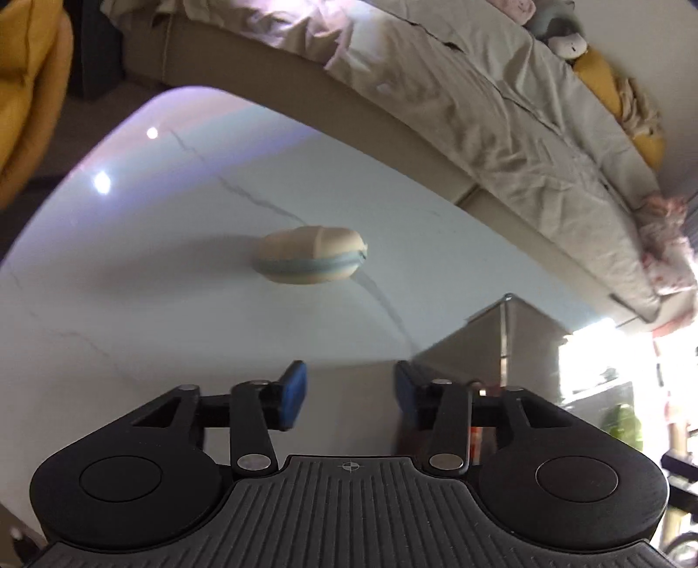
Camera distance of the spot at (108, 162)? Answer: 11 inches
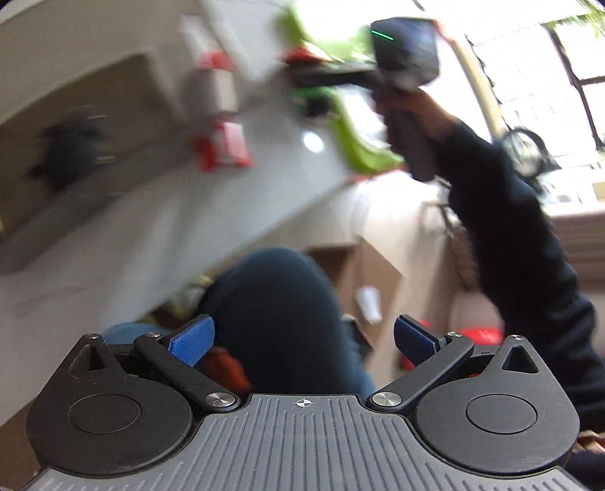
Camera distance of the spot at (312, 82)? Answer: 9 inches
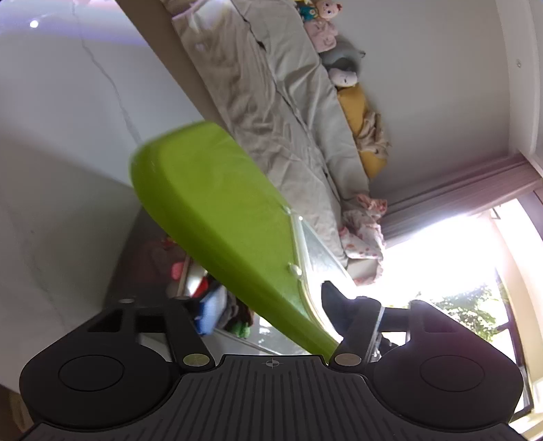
Camera distance of the spot at (176, 205)? Answer: 5 inches
